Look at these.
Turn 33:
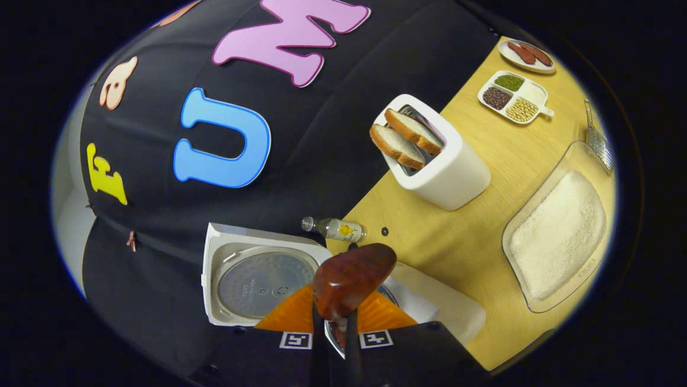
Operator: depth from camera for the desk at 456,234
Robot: Maybe 13.0 inches.
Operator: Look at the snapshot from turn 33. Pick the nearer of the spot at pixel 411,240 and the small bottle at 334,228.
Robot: The spot at pixel 411,240 is the nearer one.
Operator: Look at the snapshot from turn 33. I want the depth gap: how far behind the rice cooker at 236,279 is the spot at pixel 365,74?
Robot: by 6.7 inches
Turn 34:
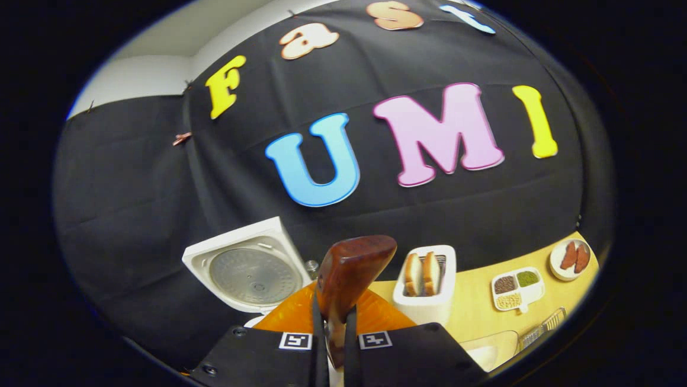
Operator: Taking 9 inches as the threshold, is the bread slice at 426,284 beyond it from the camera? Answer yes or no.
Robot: yes
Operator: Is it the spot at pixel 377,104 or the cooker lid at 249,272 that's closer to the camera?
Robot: The cooker lid at 249,272, I think.
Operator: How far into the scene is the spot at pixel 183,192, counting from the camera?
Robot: Its depth is about 30.9 inches.
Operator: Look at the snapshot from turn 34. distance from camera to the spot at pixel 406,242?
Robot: Roughly 23.9 inches.
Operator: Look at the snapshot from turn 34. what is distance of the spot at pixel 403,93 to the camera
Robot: It's 19.0 inches away.
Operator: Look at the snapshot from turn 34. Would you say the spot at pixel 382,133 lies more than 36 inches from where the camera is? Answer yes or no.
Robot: no
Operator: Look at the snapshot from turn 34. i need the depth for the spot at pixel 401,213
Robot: Estimated at 23.2 inches.
